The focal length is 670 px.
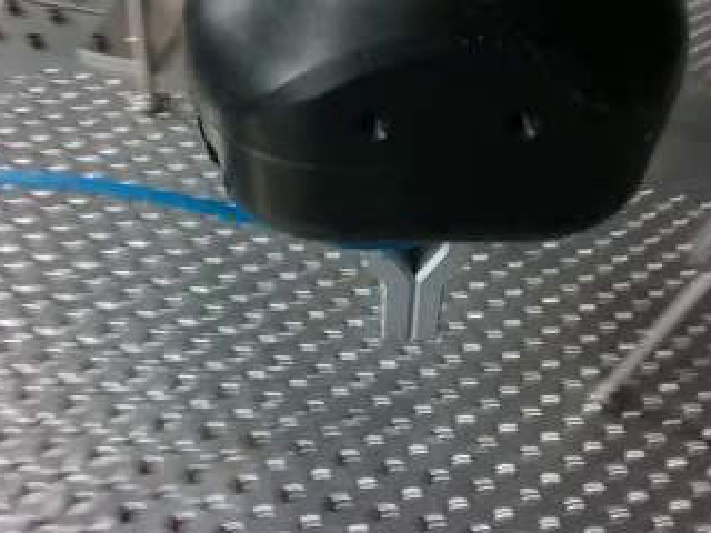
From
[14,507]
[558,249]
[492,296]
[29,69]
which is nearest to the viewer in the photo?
[14,507]

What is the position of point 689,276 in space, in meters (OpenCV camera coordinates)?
(0.189, 0.006, 0.383)

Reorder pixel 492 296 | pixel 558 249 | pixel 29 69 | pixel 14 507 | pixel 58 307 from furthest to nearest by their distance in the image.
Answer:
pixel 29 69 → pixel 558 249 → pixel 492 296 → pixel 58 307 → pixel 14 507

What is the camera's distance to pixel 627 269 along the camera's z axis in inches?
15.00

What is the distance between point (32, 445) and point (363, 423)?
140 millimetres

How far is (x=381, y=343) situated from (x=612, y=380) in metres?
0.11

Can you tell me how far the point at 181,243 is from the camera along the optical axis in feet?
1.17

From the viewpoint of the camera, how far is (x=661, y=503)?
297 millimetres

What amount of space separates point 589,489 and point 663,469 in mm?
38

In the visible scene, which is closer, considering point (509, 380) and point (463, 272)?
point (509, 380)

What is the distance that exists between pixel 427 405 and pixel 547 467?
0.06 meters

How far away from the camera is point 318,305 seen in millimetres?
341

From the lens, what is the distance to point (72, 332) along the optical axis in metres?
0.32

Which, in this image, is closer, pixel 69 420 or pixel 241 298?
pixel 69 420

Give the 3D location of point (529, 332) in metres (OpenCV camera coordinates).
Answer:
(0.090, 0.034, 0.346)

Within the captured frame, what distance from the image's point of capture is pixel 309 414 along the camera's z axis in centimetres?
30.8

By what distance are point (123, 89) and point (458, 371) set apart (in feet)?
0.89

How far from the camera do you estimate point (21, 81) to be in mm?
423

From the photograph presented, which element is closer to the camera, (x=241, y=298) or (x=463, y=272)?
(x=241, y=298)

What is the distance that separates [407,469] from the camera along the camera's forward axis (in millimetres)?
293

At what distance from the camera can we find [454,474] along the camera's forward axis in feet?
0.96

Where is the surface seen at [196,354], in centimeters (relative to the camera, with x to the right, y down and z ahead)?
(-7.5, 4.1, 31.6)

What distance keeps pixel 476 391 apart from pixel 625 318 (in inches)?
3.90
